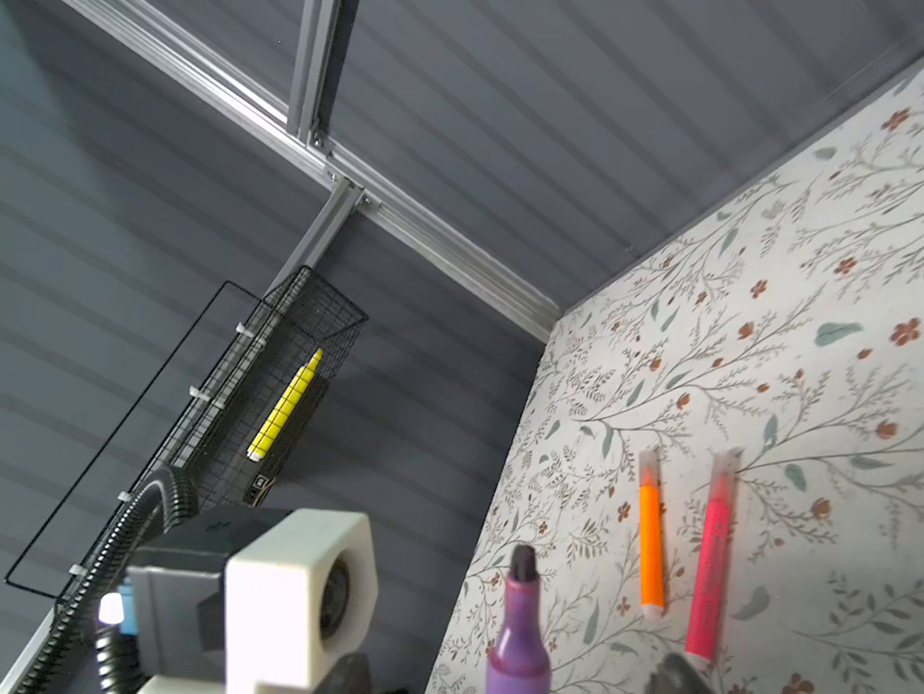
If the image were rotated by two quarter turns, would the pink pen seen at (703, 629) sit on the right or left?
left
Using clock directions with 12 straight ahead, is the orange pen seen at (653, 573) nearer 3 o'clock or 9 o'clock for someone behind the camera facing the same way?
3 o'clock
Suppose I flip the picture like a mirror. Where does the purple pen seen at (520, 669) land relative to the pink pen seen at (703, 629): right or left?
right
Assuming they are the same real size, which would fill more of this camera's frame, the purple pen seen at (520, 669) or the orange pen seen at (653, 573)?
the purple pen
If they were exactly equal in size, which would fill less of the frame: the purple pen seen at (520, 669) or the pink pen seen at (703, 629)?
the pink pen
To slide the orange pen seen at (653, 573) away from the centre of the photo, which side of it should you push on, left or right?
left
